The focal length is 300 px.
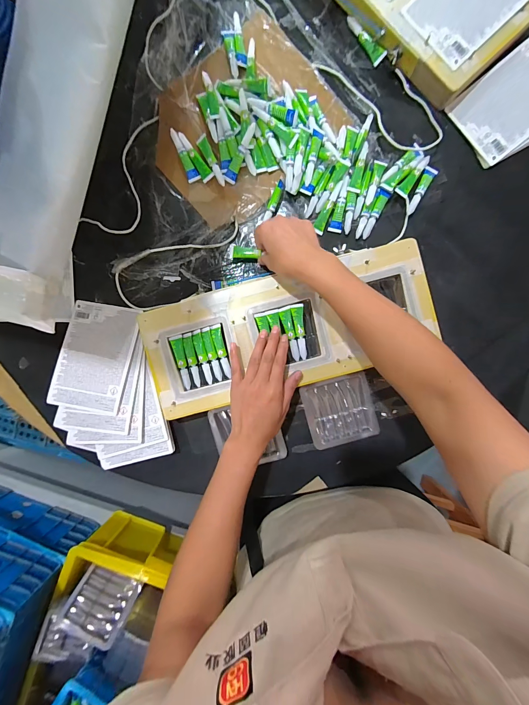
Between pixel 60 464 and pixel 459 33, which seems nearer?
pixel 459 33

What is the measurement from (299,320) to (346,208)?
0.634 ft

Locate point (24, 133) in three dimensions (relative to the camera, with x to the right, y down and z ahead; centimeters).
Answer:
(-25.2, -23.0, 31.1)

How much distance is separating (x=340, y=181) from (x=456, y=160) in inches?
7.41

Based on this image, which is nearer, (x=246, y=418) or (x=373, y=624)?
(x=373, y=624)

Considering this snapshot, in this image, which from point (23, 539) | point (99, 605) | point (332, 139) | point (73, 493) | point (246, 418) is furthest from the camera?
point (73, 493)

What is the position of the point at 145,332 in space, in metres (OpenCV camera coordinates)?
(-0.179, -0.030, 0.447)

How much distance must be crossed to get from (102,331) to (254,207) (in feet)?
1.022

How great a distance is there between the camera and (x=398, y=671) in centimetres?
17.6

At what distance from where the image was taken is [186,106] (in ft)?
1.500

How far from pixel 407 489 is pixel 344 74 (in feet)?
2.202

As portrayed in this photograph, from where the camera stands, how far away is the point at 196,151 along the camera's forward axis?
45.5 centimetres

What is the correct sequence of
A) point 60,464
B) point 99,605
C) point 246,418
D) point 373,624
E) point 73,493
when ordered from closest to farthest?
1. point 373,624
2. point 246,418
3. point 99,605
4. point 73,493
5. point 60,464

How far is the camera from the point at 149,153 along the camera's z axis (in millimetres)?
475

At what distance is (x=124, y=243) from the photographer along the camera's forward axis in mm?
475

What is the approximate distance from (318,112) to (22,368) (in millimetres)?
627

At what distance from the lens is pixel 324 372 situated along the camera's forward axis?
441 mm

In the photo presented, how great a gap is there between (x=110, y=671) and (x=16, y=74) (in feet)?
2.708

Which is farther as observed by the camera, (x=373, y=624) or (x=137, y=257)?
(x=137, y=257)

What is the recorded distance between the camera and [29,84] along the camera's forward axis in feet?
1.002

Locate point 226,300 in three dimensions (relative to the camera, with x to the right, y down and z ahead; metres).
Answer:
(-0.057, -0.077, 0.440)

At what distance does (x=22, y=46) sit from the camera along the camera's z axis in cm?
29.8

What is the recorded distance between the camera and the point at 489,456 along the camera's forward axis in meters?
0.245
